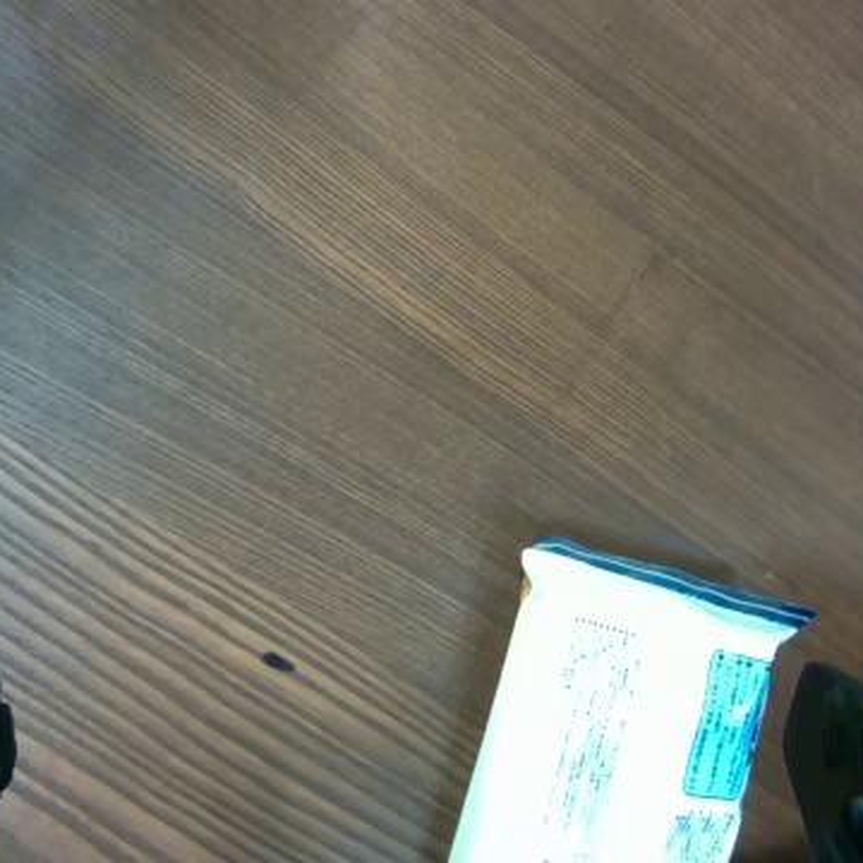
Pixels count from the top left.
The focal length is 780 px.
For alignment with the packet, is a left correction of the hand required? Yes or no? No
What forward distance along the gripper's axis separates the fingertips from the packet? Approximately 17.4 cm
